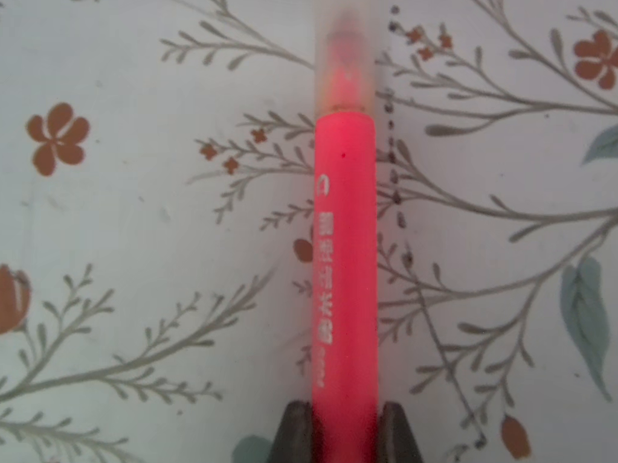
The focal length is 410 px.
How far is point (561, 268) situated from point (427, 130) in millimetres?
49

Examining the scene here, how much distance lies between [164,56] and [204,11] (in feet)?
0.052

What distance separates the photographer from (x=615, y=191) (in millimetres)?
100

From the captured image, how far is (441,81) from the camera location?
104mm

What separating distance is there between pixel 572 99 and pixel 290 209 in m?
0.081

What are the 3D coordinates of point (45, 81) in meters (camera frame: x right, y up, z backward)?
(-0.068, 0.037, -0.110)

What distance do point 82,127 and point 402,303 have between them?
9.3cm

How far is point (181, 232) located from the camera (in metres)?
0.107

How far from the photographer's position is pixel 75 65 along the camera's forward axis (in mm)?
110

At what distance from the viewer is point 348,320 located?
9.0 cm

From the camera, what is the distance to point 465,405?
3.99 inches

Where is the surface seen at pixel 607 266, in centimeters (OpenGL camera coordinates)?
(7.8, -0.9, -10.0)

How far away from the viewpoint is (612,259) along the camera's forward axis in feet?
0.328

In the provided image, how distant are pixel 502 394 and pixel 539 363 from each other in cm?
1.2

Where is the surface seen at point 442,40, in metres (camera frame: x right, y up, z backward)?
(0.037, 0.049, -0.104)

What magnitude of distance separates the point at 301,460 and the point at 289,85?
81 mm

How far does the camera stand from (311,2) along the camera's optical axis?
0.350 feet

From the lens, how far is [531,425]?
10.0cm
